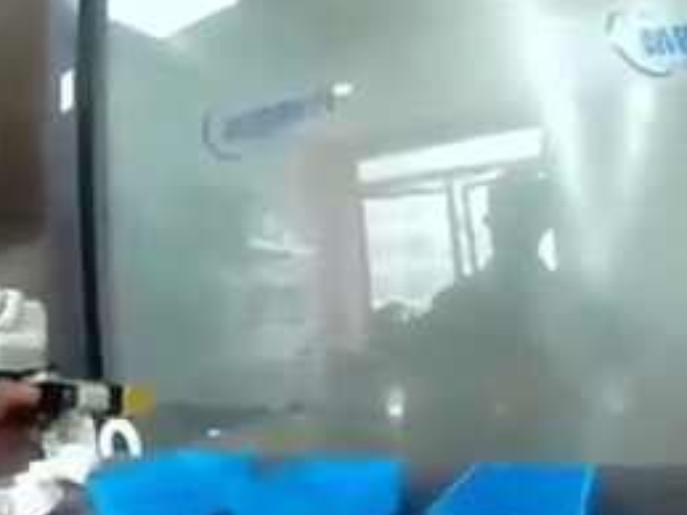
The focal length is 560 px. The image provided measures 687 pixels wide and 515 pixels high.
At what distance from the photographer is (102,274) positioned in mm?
1021

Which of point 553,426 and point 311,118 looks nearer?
point 553,426

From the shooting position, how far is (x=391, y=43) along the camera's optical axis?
2.484 ft

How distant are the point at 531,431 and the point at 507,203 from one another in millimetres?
282

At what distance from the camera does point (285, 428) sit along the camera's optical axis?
82.0cm

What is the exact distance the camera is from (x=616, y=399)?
2.023 feet

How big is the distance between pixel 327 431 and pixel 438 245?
309 mm

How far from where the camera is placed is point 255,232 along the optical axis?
33.76 inches

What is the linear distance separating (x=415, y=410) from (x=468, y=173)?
315 millimetres

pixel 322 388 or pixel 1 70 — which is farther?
pixel 1 70

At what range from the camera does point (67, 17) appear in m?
1.074

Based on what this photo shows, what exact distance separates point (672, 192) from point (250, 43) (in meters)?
0.662

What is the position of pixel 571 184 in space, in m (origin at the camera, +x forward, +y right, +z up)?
(0.650, 0.282, 0.096)

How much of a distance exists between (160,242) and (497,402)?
61.8cm

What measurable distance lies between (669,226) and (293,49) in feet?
1.930

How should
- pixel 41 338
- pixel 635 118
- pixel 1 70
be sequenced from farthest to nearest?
pixel 1 70, pixel 635 118, pixel 41 338

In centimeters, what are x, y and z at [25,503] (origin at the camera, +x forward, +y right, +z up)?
(49.7, -34.2, -26.3)

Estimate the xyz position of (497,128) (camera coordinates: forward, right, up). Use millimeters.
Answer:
(691, 199, 167)

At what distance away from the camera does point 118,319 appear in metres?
0.996

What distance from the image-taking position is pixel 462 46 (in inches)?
27.84

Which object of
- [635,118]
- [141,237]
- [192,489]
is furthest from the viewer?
[141,237]

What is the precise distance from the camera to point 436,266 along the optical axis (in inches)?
28.55

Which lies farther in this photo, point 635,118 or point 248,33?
point 248,33
